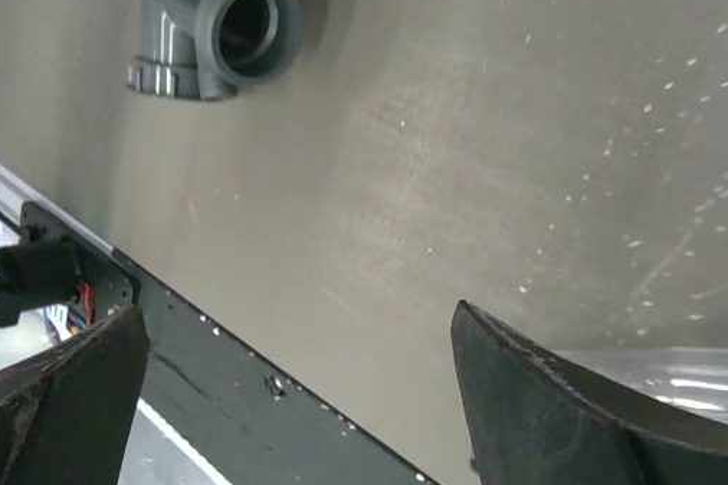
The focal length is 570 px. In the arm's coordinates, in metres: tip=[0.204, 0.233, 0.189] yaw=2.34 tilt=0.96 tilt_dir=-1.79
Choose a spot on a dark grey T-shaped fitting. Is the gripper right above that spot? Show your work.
Dark grey T-shaped fitting: at (210, 3)
Spot straight below the gripper: (516, 248)
Offset right in the picture ≈ -0.147 m
Offset up in the picture ≈ 0.128 m
Picture right, in the arm's axes = (cos(yaw), sin(yaw)) = (cos(2.34), sin(2.34)) = (-0.696, 0.718)
Picture up, in the arm's axes = (-sin(yaw), cos(yaw)) = (-0.718, -0.696)
Move = offset right × picture right + offset up × picture up = -0.147 × (-0.696, 0.718) + 0.128 × (-0.718, -0.696) = (0.010, -0.195) m
Goal = tip + move = (0.204, 0.233) + (0.010, -0.195) = (0.214, 0.038) m
Length of the move = √(0.010² + (-0.195)²) = 0.195 m
Lined up (within 0.02 m)? 0.195 ≥ 0.02, so no
